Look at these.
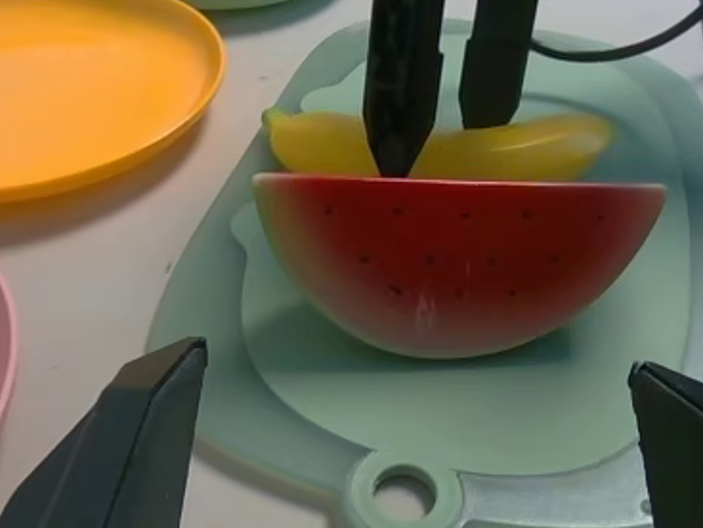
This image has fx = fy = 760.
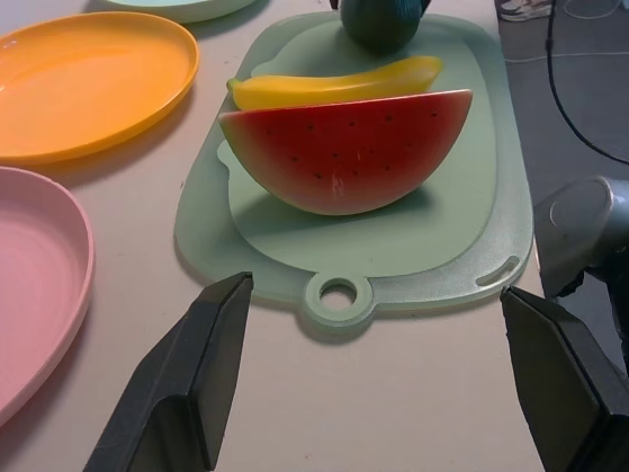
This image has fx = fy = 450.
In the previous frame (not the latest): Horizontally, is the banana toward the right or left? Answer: right
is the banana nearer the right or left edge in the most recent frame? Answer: right
